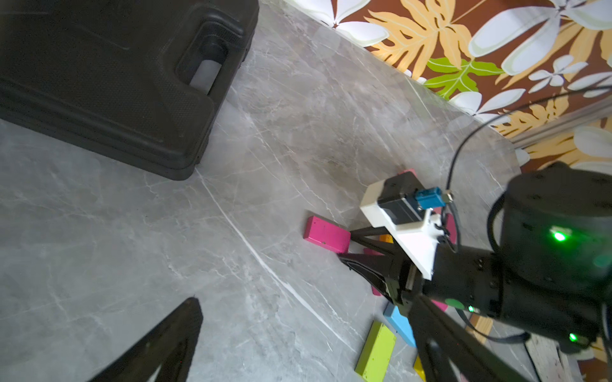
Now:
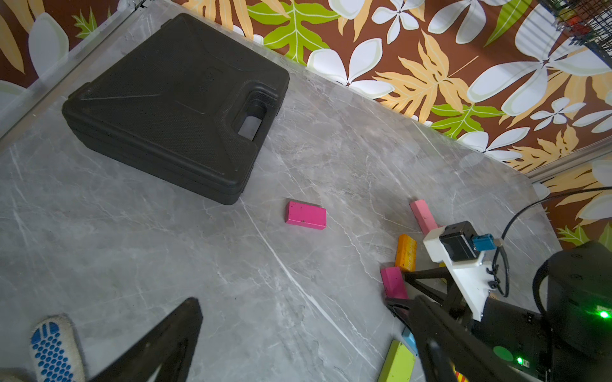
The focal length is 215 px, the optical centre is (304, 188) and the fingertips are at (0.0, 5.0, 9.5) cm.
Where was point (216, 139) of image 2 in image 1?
[149, 89]
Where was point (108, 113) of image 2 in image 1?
out of view
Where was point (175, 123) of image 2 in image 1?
[78, 62]
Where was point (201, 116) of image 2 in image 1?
[124, 53]
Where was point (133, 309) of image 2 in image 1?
[48, 324]
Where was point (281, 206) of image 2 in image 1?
[251, 180]
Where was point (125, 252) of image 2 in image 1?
[28, 249]
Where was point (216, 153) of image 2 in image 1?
[149, 111]
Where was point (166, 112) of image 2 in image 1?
[61, 42]
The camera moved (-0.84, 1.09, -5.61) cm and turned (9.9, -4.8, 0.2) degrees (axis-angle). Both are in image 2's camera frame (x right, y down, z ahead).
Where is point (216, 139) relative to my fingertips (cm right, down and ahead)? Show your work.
In image 1: (149, 89)
Lens distortion: small
With the camera's turn undone = (149, 89) rotated by (-9.9, 4.8, -0.2) degrees = (183, 135)
Parallax in x = 183 - 216 = -33 px
Pixels from centre = 183 - 304 = -121 px
Depth = (focal length * move right - pixels from centre * move ahead) / parallax = (215 * (-0.84) - (-121) * (-5.61)) / (-33) = (-180.6 - 678.81) / (-33) = -859.41 / (-33) = 26.0 cm
Right of the camera ~ -10.7 cm
Down from the camera ~ -5.6 cm
Offset = (right, down, depth) - fingertips = (-10.7, -5.6, 26.0) - (0.0, 5.0, 9.5) = (-10.7, -10.6, 16.5) cm
Between the fingers? no
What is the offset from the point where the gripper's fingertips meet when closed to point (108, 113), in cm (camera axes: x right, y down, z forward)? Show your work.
In image 1: out of view, so can't triangulate
Depth by eye ~ 21.9 cm
Right of the camera ~ -20.1 cm
Down from the camera ~ -7.2 cm
Offset = (right, down, depth) - fingertips = (-20.1, -7.2, 21.9) - (0.0, 5.0, 9.5) = (-20.1, -12.2, 12.4) cm
Between the fingers? no
